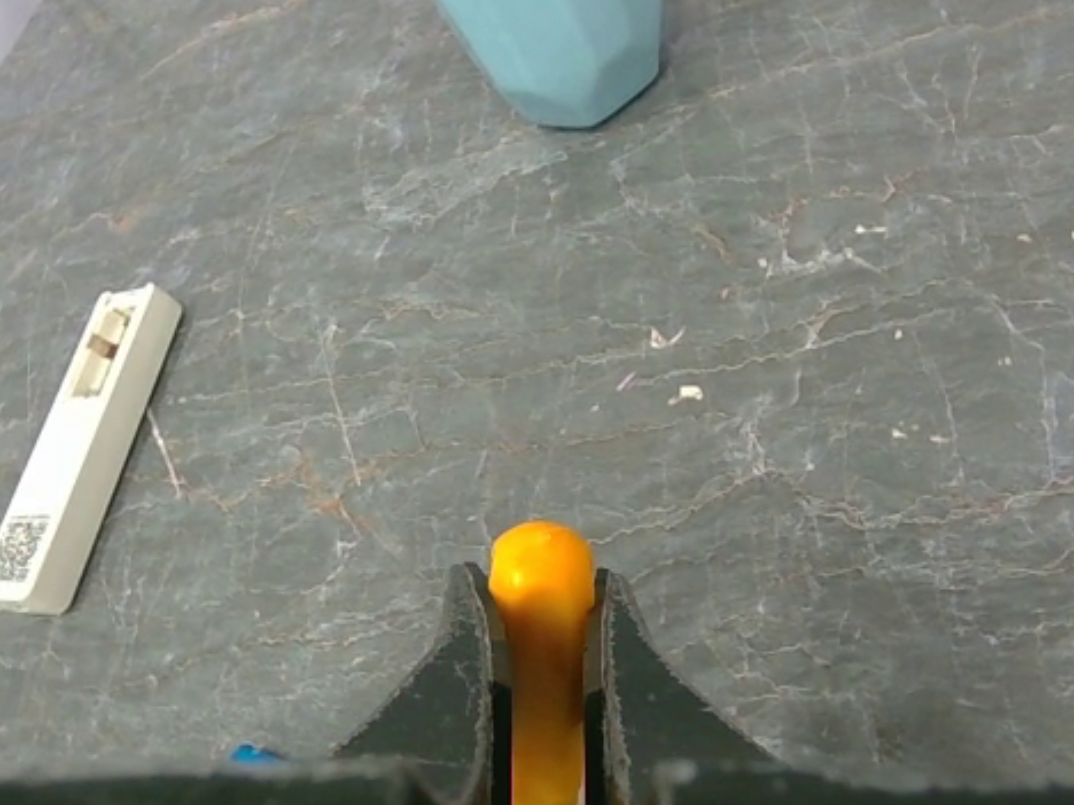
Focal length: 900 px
How long is the white remote at its longest point?
A. 38.7 centimeters B. 62.2 centimeters C. 15.0 centimeters D. 24.1 centimeters
Answer: C
To grasp the white remote, what opening width is needed?
A. 3.7 centimeters B. 2.4 centimeters C. 5.7 centimeters
Answer: A
What's the distance from my viewpoint to the white remote?
A. 16.0 centimeters B. 34.4 centimeters
Answer: B
depth of the blue cup at pixel (556, 14)
A. 30.0 centimeters B. 17.9 centimeters
Answer: A
